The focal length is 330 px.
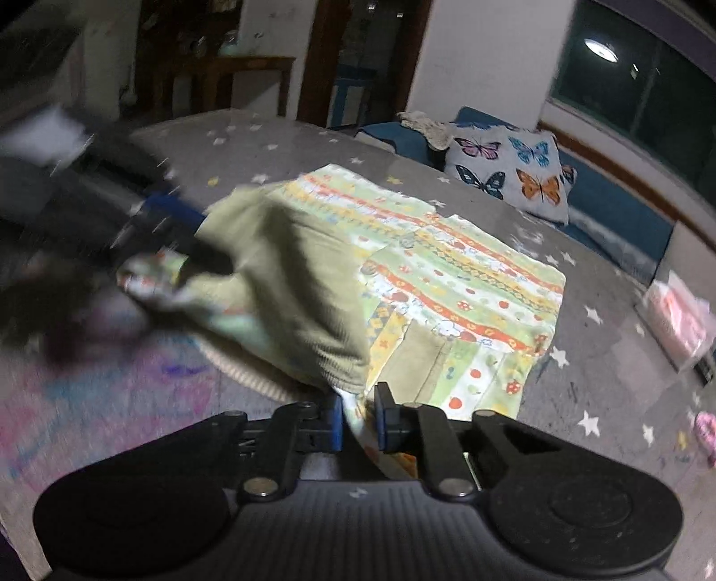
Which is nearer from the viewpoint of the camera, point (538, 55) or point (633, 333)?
point (633, 333)

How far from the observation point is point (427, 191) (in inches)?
18.06

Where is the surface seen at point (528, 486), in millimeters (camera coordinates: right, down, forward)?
(32, 33, 50)

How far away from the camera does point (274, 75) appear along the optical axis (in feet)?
6.897

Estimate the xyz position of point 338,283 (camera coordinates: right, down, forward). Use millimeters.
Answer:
(-8, -10, 129)

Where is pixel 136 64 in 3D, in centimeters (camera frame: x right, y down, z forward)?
(-280.7, -311.5, 264.6)

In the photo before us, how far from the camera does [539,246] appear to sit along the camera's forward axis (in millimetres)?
416

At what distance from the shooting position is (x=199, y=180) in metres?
0.366

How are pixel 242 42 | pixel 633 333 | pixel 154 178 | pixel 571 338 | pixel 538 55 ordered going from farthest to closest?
pixel 242 42 → pixel 538 55 → pixel 633 333 → pixel 571 338 → pixel 154 178

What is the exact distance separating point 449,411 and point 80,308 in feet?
0.909

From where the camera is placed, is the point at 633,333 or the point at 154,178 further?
the point at 633,333

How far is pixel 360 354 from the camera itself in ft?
0.446

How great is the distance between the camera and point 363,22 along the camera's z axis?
9.091 ft

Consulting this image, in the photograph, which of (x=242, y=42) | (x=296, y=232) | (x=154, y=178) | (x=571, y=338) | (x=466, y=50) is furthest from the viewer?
(x=242, y=42)

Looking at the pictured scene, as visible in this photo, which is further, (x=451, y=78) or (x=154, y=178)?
(x=451, y=78)

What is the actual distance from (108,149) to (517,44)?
2.060 m

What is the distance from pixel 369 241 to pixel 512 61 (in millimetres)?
1871

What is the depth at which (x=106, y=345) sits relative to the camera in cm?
17.9

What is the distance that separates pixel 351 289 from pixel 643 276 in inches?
78.16

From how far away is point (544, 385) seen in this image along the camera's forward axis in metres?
0.227

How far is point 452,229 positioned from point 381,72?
3796 millimetres

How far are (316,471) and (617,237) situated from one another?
75.41 inches

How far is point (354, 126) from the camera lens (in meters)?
3.212
